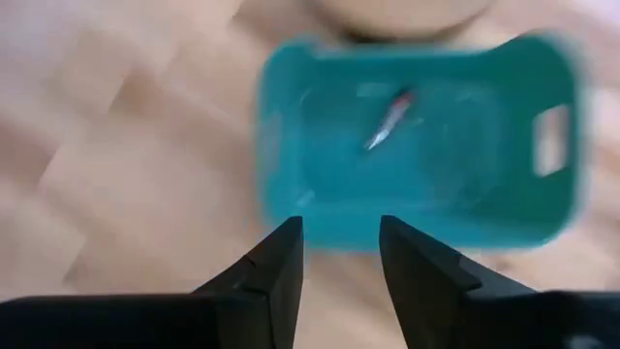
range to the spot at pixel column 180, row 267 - 0.221 m.
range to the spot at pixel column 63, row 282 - 0.226 m.
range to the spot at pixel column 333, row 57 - 0.177 m.
